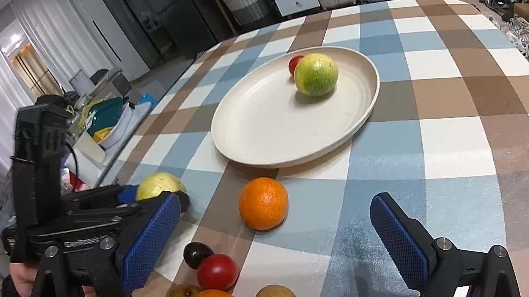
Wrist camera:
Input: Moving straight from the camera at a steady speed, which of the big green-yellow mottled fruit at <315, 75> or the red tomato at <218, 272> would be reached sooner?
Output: the red tomato
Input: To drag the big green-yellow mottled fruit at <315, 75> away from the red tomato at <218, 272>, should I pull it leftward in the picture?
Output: no
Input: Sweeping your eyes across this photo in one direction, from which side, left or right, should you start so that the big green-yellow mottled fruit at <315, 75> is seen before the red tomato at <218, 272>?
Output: right
